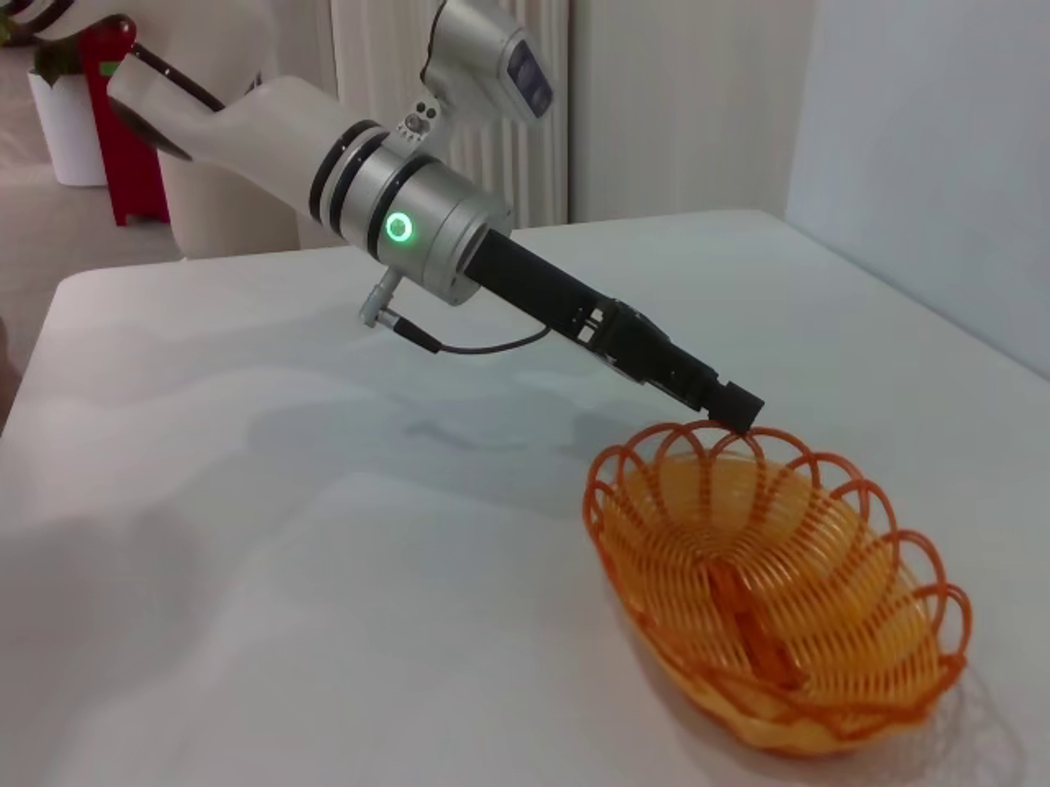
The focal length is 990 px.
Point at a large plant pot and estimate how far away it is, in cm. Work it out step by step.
Pixel: (63, 105)
Edges: (58, 80), (80, 186)
Apparent span = √((80 − 58)² + (186 − 80)²) = 108 px
Actual span ≈ 31.2 cm
Distance from the camera = focal length × actual span ÷ apparent span = 990 × 31.2 ÷ 108 = 286.0 cm
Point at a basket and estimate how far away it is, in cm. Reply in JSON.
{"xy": [785, 614], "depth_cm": 41.3}
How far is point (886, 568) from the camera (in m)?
0.40
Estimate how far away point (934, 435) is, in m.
0.55
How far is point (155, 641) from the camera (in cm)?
40.7
